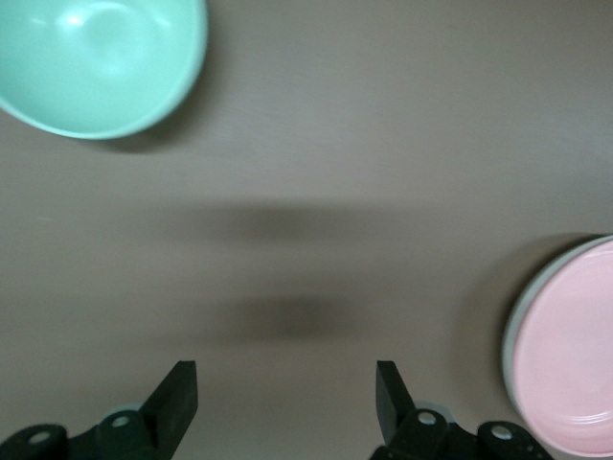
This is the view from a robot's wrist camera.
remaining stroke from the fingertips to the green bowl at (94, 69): 10 centimeters
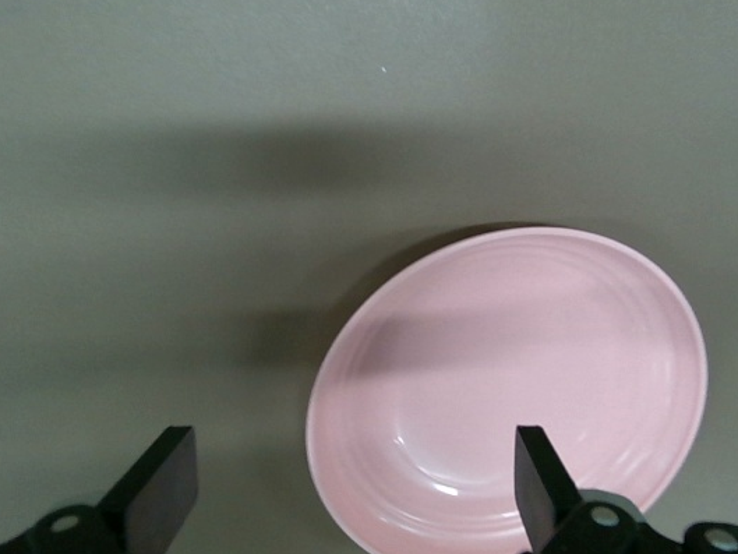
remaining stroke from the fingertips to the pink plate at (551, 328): 11 centimeters
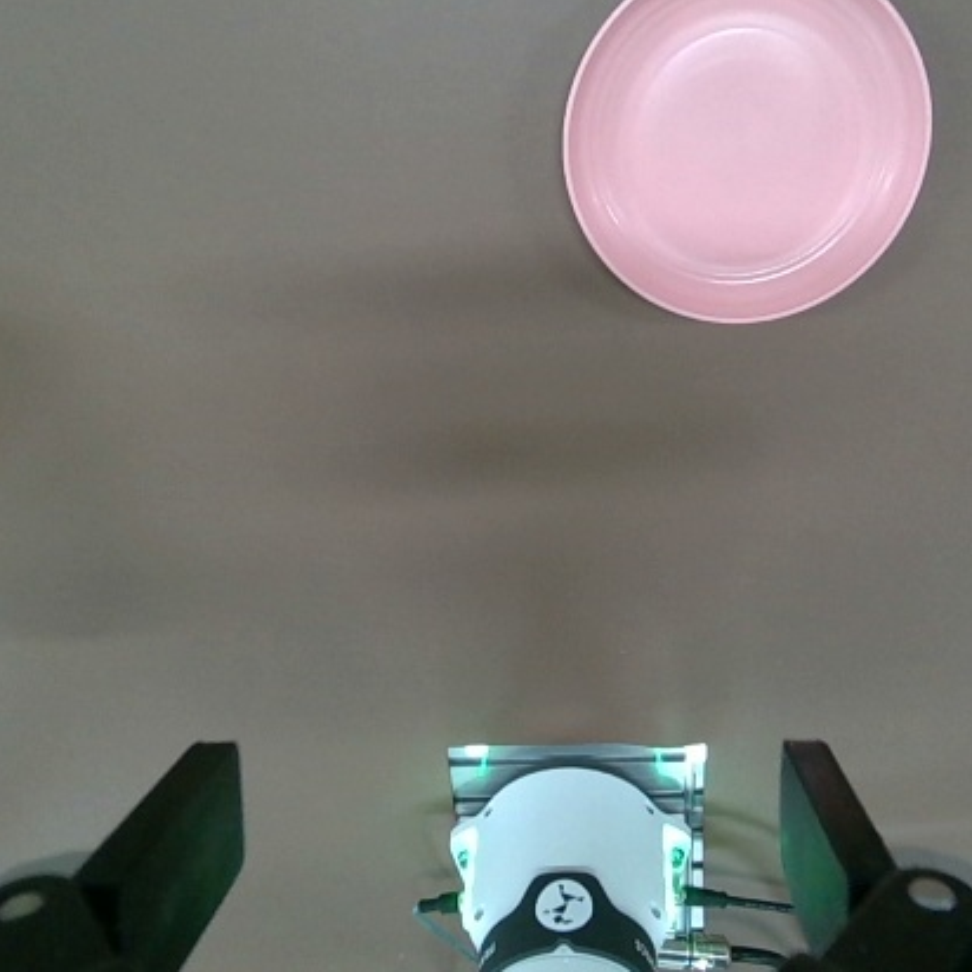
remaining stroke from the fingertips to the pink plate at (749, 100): 36 centimeters
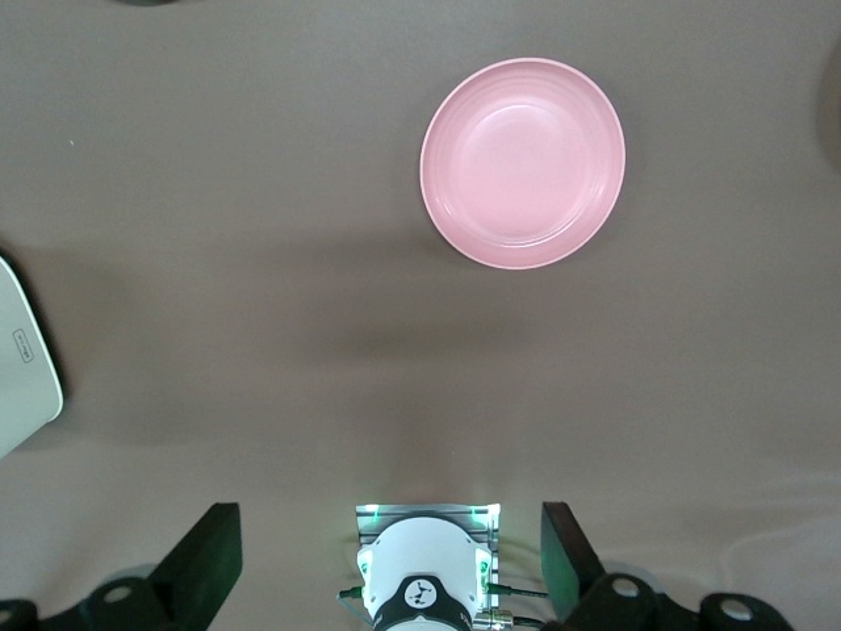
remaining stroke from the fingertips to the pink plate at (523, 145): 36 centimeters
